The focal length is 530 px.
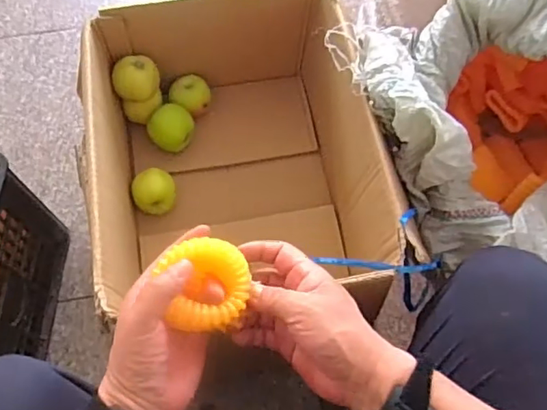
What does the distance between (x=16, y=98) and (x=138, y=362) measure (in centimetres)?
90.2

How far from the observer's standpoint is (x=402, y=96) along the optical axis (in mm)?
567

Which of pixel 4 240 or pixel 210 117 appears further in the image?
pixel 210 117

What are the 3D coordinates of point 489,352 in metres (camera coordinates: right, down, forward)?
(0.187, 0.129, 0.484)

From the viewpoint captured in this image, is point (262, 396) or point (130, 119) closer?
point (130, 119)

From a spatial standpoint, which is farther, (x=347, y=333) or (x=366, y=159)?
(x=366, y=159)

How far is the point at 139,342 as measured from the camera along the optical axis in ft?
1.282

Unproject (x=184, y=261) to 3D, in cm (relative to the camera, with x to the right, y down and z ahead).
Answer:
(-6.9, 4.4, 40.8)

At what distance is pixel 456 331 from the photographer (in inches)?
19.99

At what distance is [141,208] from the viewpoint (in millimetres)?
734

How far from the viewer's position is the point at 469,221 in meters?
0.660

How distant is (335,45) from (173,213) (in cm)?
33.1

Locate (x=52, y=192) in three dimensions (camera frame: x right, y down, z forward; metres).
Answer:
(-0.434, -0.025, 1.010)

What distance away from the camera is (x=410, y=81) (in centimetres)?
57.9

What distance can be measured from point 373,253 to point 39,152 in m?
0.736

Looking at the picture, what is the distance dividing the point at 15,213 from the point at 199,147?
293 mm

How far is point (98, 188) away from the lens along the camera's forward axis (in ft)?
1.901

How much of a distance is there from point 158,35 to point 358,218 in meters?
0.366

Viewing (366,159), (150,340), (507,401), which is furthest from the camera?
(366,159)

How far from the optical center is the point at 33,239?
0.832 meters

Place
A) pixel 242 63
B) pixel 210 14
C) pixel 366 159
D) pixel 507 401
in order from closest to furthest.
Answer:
pixel 507 401 < pixel 366 159 < pixel 210 14 < pixel 242 63

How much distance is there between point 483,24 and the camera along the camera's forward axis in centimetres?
66.0

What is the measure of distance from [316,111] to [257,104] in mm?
95
